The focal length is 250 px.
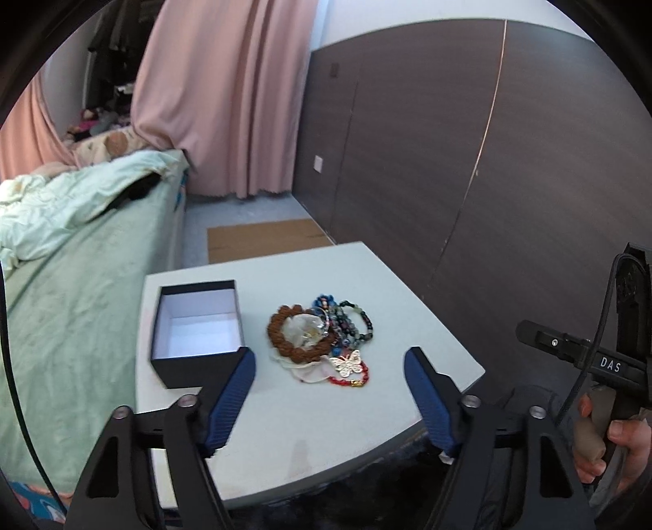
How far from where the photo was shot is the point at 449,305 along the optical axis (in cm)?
76.8

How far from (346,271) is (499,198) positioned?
484 mm

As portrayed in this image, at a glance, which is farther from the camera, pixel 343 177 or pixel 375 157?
pixel 343 177

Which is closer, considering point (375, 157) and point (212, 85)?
point (375, 157)

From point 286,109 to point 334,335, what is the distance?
1666mm

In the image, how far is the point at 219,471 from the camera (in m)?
0.175

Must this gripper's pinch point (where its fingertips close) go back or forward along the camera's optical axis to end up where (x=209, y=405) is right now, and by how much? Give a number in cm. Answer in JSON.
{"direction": "back", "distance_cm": 6.3}

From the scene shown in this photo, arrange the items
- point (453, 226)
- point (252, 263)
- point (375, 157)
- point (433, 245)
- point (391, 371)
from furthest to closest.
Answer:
1. point (375, 157)
2. point (433, 245)
3. point (453, 226)
4. point (252, 263)
5. point (391, 371)

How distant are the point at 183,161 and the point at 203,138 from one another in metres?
0.243

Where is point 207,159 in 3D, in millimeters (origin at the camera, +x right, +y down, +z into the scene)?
(-803, -826, 1385)

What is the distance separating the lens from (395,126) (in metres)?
0.822

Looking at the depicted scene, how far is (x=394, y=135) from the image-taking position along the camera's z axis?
839 millimetres

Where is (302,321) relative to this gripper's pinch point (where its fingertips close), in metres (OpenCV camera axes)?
(-0.032, 0.014, 0.188)

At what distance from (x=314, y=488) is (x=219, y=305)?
52.3cm

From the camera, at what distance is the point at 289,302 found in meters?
0.380

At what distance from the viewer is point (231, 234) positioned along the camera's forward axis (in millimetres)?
1376

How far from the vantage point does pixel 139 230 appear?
493 mm

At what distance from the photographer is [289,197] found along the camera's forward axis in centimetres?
190.5

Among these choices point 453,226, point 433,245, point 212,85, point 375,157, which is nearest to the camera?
point 453,226

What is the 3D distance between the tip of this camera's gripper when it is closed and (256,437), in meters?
0.165

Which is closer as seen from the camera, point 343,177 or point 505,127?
point 505,127

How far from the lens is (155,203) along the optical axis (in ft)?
2.025

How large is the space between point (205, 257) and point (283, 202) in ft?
2.825

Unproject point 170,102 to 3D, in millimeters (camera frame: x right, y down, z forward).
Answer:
(-948, -1094, 992)

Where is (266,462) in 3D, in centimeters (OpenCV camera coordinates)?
(-6.0, 17.4, 19.4)

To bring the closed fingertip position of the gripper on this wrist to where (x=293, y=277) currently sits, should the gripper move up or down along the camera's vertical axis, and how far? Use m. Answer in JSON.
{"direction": "up", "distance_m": 0.044}

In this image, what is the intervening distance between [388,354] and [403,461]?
0.485m
